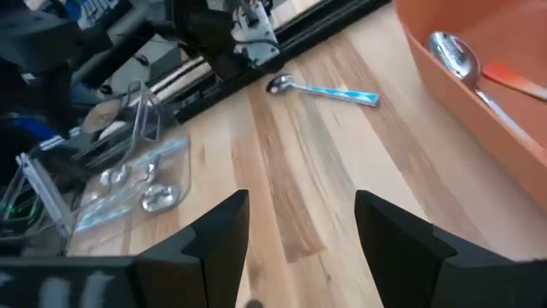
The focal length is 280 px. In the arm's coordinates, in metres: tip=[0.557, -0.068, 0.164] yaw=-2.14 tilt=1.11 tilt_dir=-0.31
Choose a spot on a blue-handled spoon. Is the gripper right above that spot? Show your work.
Blue-handled spoon: pixel (282, 82)
Spot straight below the gripper: (383, 292)
Gap right in the image: about -0.073 m
Gap up in the image: about 0.285 m
Image right, in the arm's axes = (cos(yaw), sin(yaw)) = (cos(-2.14), sin(-2.14)) = (-0.539, -0.842)
Image up, in the arm's axes = (-sin(yaw), cos(yaw)) = (0.842, -0.539)
Move = gap right * image right + gap up * image up = -0.073 * (-0.539, -0.842) + 0.285 * (0.842, -0.539) = (0.279, -0.092) m
Goal = tip + move = (0.557, -0.068) + (0.279, -0.092) = (0.836, -0.160) m
Length of the move = sqrt(0.279^2 + (-0.092)^2) = 0.294 m
Lined up (within 0.02 m)? 0.294 >= 0.02, so no
